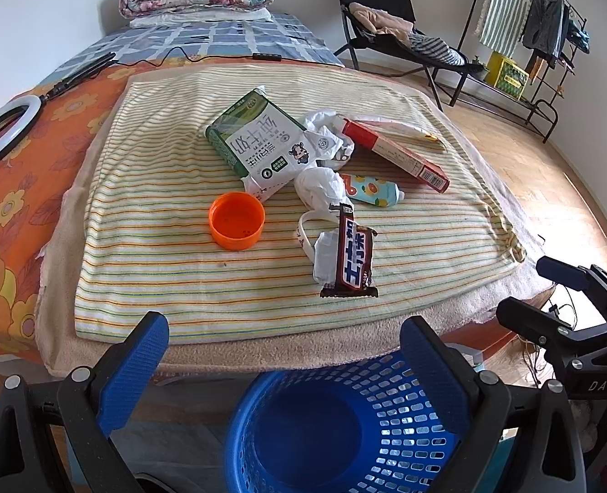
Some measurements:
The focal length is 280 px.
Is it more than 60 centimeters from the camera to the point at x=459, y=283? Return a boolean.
False
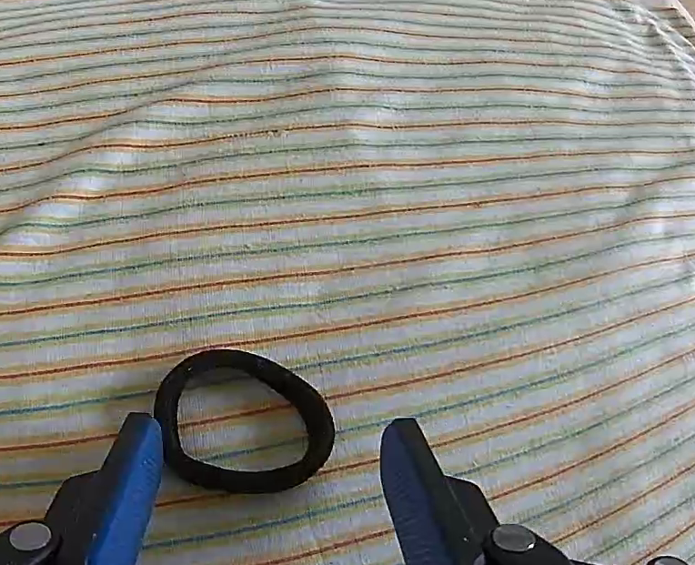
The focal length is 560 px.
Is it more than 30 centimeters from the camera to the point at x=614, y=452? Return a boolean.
False
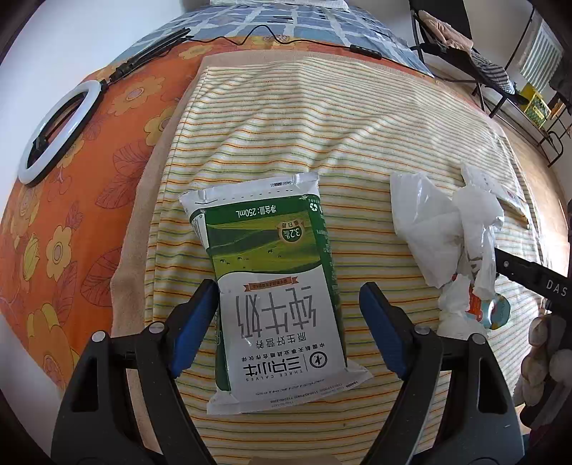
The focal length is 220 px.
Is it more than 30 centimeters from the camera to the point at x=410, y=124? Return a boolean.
False
